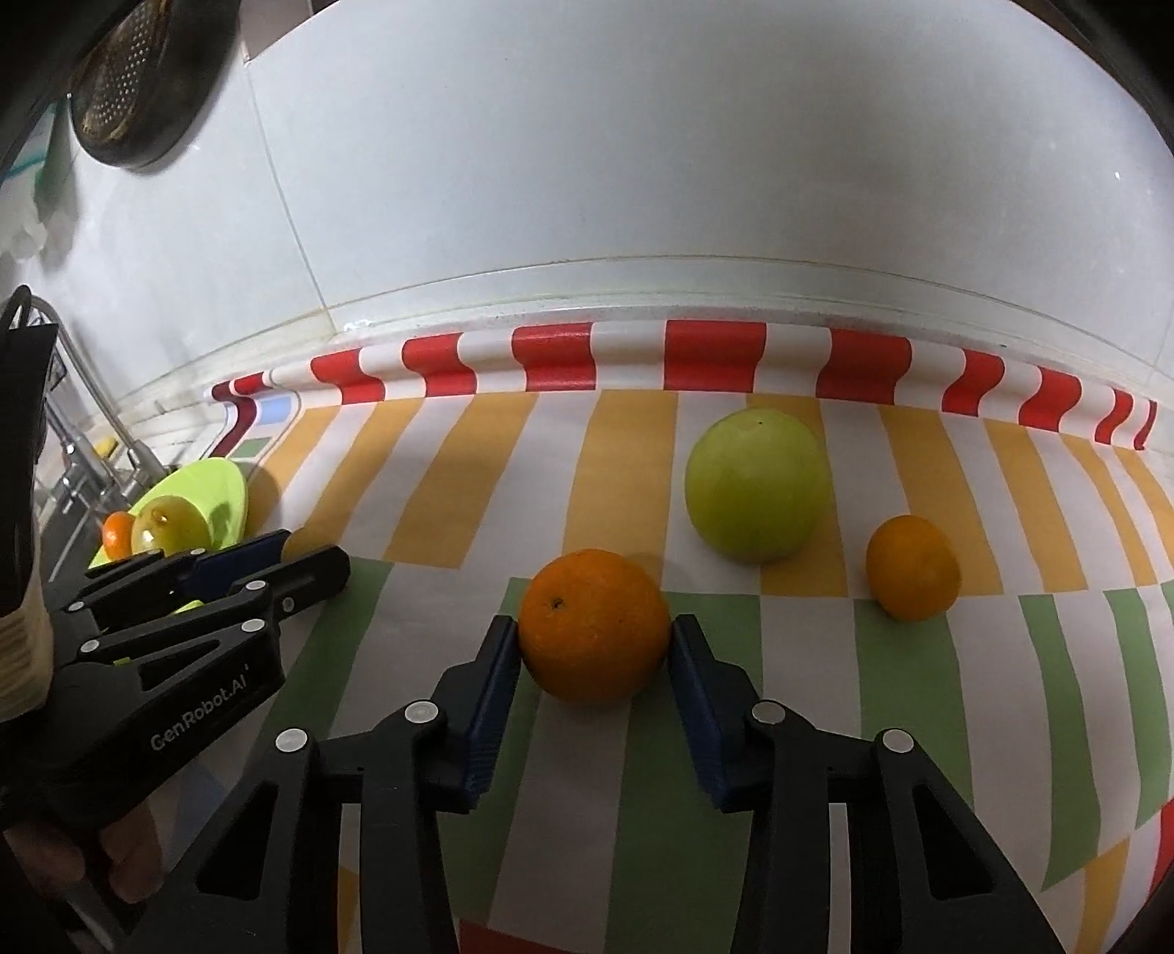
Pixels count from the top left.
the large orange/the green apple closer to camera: large orange
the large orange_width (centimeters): 3.8
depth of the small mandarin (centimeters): 10.9
